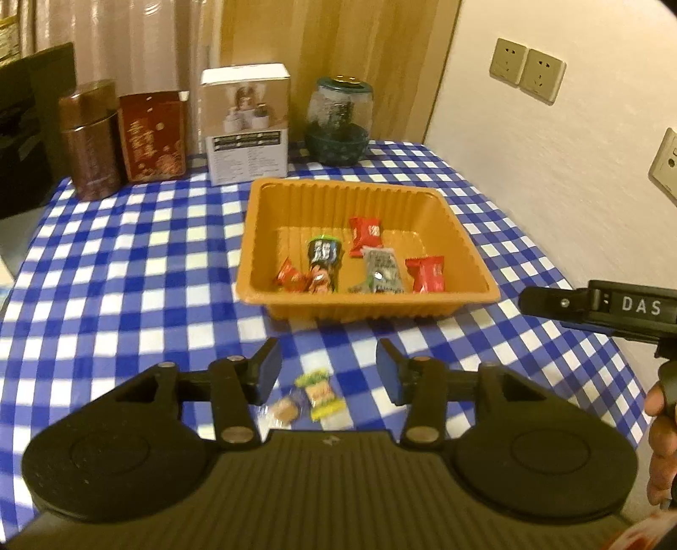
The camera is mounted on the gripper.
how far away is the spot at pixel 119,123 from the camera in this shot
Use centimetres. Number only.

39.3

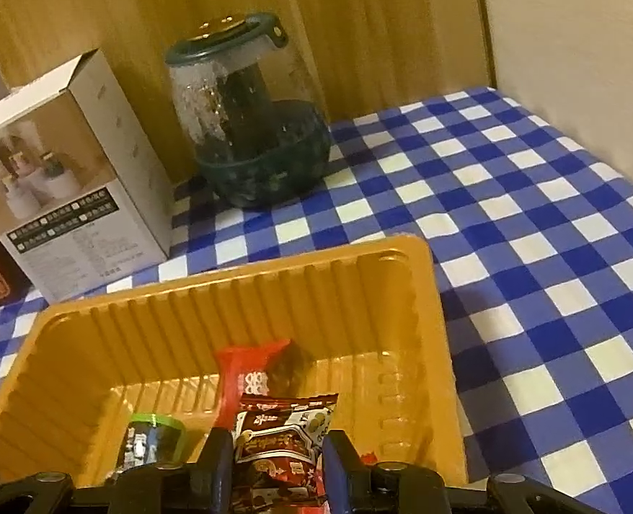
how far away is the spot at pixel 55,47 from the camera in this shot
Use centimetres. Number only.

46.7

